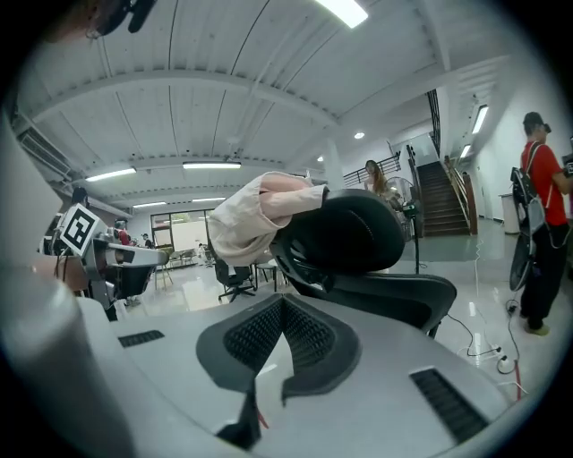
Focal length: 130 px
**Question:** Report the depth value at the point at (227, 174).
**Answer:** ~3.66 m

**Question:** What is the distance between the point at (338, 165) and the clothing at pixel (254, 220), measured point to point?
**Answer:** ~2.67 m

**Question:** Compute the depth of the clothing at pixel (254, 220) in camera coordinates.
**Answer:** ~0.16 m

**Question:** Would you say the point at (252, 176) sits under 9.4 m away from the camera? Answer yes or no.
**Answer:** yes

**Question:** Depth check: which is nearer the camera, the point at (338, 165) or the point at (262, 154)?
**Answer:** the point at (338, 165)

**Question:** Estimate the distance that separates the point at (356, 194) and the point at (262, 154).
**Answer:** ~3.41 m

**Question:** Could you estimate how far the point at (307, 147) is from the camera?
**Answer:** ~2.78 m

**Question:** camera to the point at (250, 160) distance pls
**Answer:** ~3.15 m

